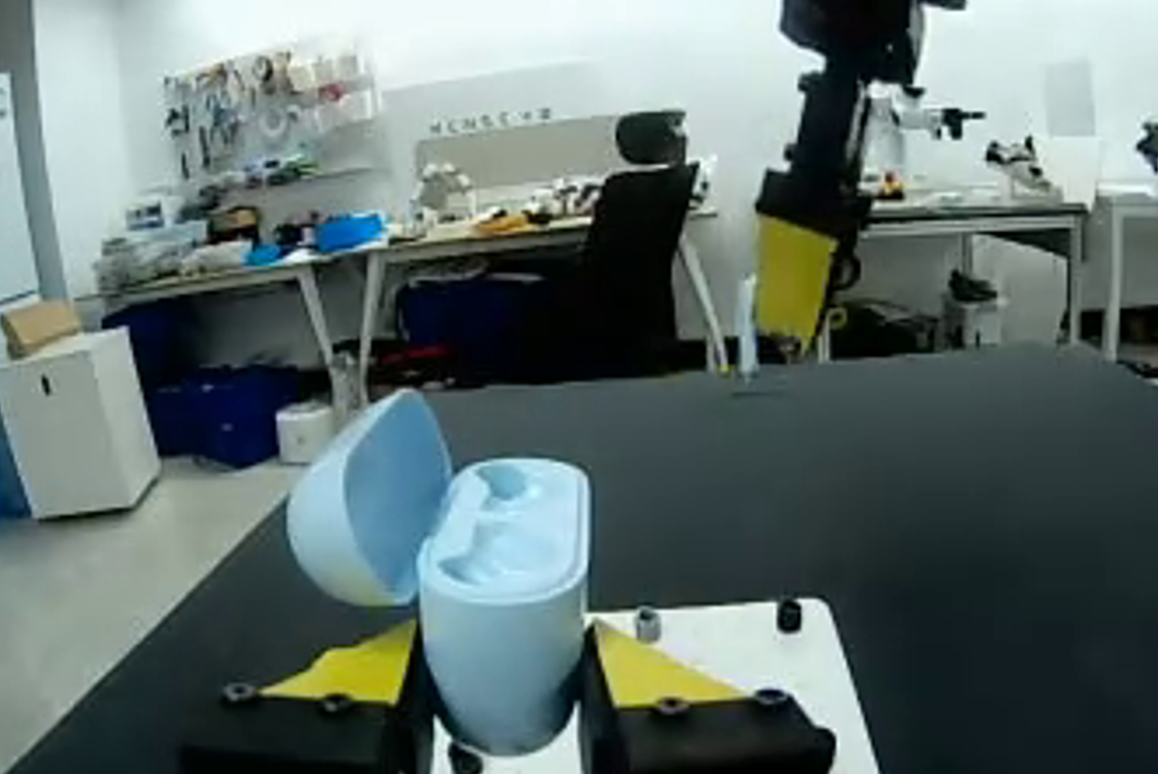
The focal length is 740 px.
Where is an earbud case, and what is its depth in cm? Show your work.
Position in the image: (502, 579)
Endpoints: (353, 426), (575, 664)
Size in pixels = sqrt((575 - 353)**2 + (664 - 426)**2) = 325 px
Actual size ~ 4.7 cm
Distance = focal length * actual size / size in pixels = 740 * 4.7 / 325 = 10.7 cm
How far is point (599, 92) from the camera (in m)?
2.936
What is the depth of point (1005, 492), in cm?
35.8
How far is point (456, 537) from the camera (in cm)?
10.4
